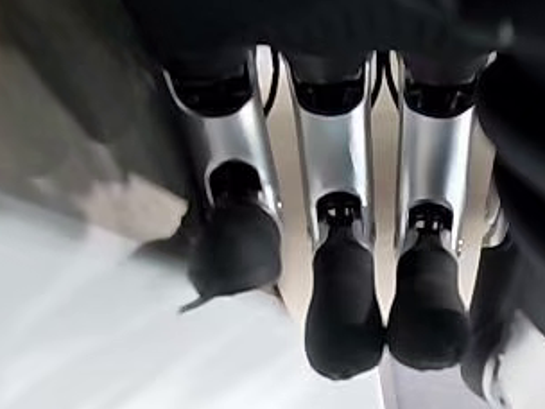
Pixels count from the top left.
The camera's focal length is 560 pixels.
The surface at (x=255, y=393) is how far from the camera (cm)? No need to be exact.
about 15 cm

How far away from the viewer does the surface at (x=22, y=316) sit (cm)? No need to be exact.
about 9 cm

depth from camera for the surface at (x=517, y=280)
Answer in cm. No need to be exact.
about 9 cm

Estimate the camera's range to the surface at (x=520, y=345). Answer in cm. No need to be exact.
about 10 cm

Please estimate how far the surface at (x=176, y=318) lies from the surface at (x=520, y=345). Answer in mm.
about 70 mm

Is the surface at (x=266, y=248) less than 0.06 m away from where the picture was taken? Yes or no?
no

